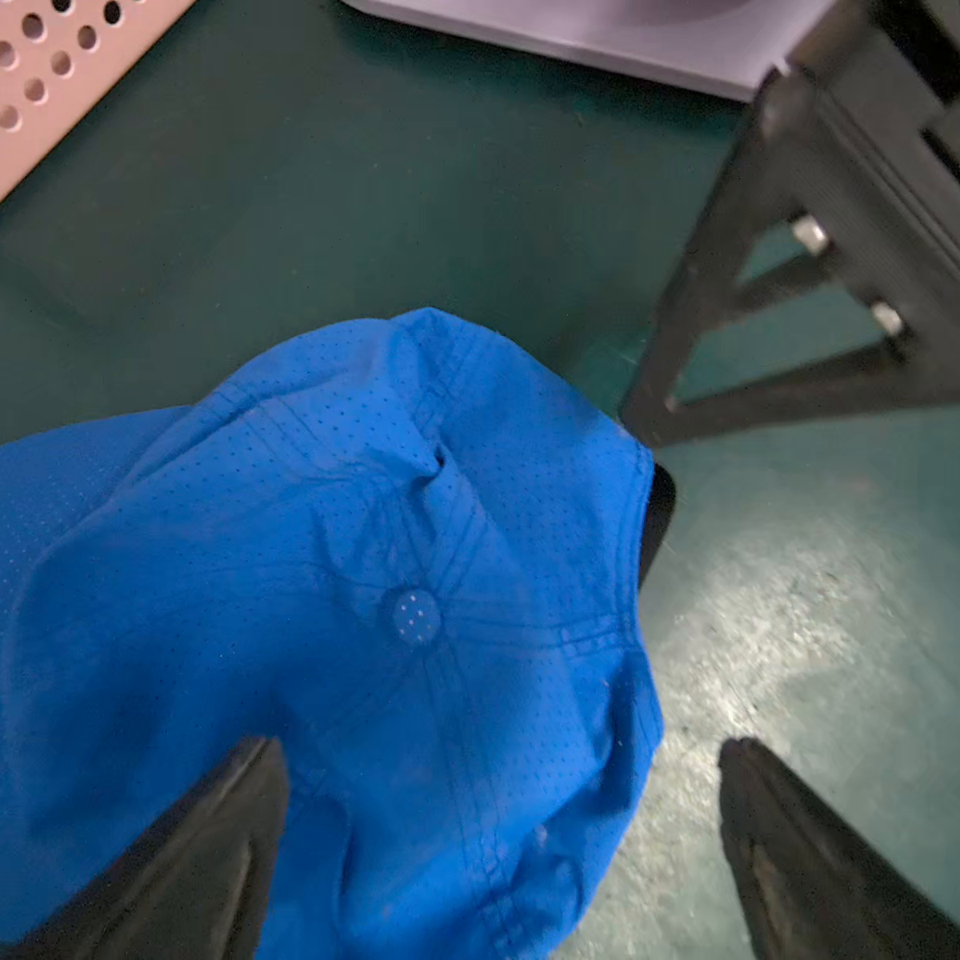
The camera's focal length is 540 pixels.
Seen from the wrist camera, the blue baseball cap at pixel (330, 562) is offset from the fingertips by 5cm to the left.
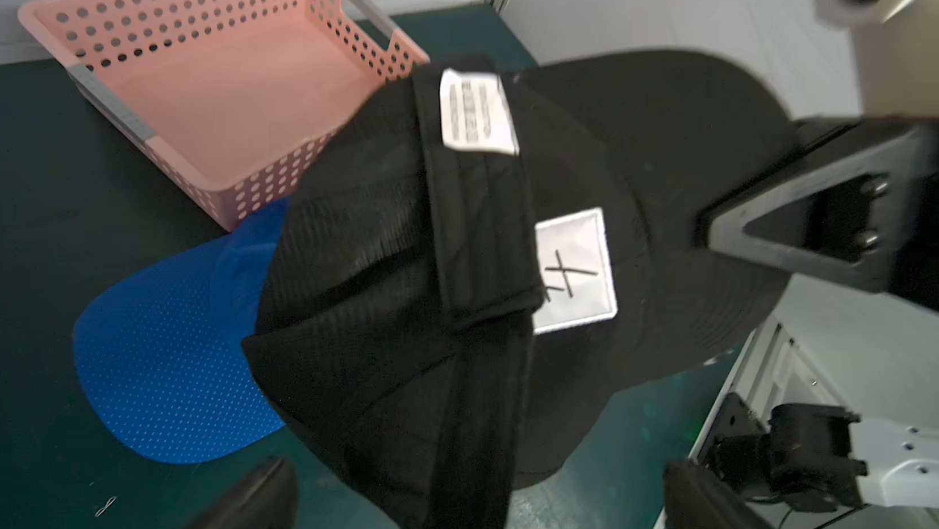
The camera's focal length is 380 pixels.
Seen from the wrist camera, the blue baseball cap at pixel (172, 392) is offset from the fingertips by 22cm to the left.
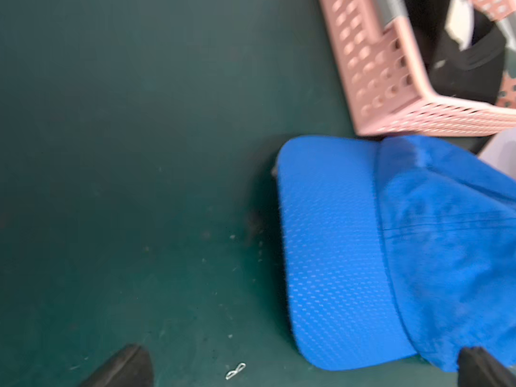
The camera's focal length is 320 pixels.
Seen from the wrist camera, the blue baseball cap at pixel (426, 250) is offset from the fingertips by 9cm to the right.
